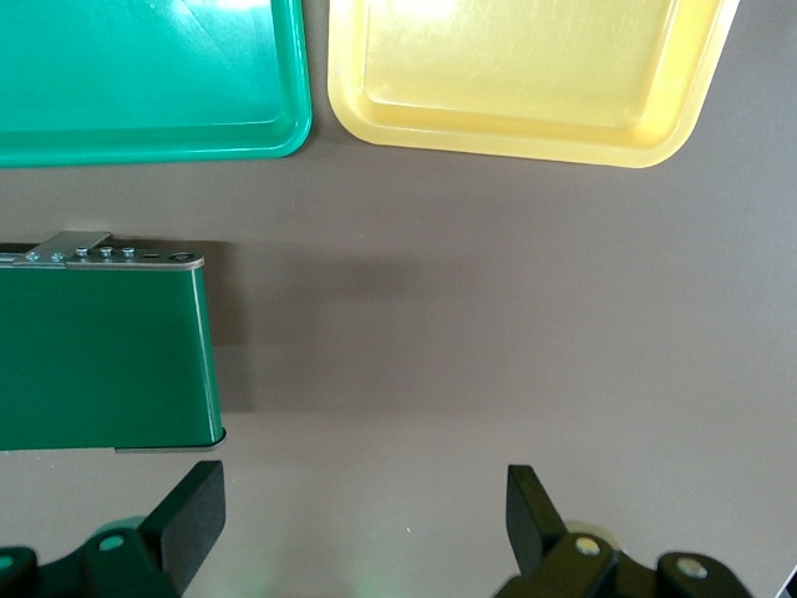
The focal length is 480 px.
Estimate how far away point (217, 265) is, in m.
0.388
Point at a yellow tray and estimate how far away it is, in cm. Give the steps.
Pixel: (523, 75)
Endpoints: (328, 84), (709, 84)
Apparent span = 709 - 328 = 381 px
True span ≈ 26.6 cm
Depth = focal length · true span / apparent span = 480 · 26.6 / 381 = 33.5 cm
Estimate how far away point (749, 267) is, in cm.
43.7
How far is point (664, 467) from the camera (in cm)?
54.4
